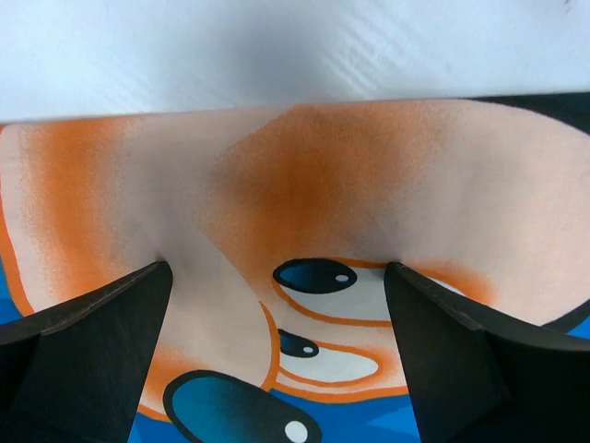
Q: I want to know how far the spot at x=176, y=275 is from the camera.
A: 14.4 cm
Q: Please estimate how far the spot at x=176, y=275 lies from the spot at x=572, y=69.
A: 15.2 cm
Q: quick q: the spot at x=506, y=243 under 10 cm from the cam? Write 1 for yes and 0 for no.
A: 0
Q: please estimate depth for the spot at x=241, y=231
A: 13.4 cm
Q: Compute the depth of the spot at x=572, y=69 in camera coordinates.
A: 10.9 cm
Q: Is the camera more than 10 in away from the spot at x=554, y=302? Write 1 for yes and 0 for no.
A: 0
